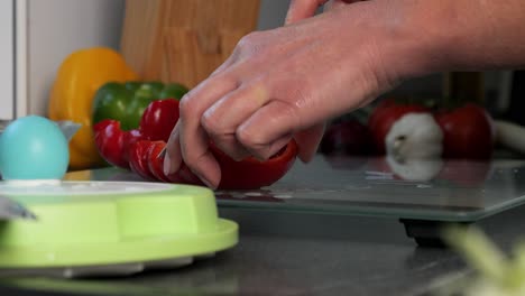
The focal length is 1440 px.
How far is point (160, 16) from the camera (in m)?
1.347
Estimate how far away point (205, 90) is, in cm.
78.4
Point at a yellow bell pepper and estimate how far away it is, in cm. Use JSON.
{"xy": [82, 96], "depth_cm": 132.6}
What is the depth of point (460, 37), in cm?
79.2
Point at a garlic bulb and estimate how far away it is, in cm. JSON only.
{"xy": [414, 138], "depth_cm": 139.5}
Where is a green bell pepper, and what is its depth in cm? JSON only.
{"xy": [130, 100], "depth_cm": 128.0}
